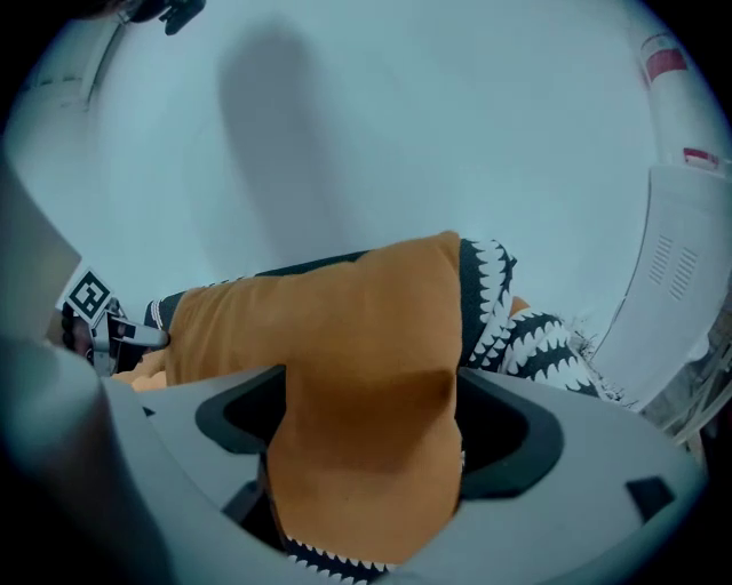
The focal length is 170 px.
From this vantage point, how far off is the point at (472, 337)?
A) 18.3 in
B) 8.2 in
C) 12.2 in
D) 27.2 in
B
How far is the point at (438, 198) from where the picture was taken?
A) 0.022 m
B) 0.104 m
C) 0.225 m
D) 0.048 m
C
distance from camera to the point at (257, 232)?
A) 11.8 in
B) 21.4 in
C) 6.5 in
A
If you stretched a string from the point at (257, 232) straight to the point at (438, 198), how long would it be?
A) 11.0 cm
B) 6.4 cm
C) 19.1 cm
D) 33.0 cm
D
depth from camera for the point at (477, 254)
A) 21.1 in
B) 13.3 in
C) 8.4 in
C
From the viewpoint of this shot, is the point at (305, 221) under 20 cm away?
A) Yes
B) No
B
